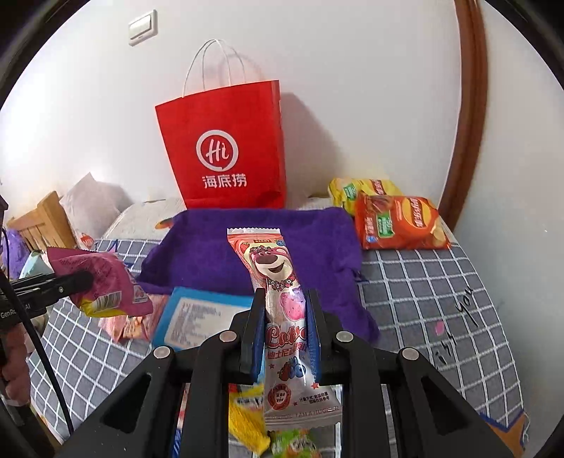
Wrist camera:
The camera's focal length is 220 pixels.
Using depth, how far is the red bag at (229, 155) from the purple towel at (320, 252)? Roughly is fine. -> 0.24 metres
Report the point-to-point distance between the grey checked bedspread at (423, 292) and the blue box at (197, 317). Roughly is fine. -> 0.32 metres
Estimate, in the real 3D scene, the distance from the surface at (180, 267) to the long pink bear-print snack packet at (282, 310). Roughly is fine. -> 0.31 metres
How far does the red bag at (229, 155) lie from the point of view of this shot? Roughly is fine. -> 0.37 metres
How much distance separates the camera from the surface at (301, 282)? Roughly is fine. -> 0.32 metres
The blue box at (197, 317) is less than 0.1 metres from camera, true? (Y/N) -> N
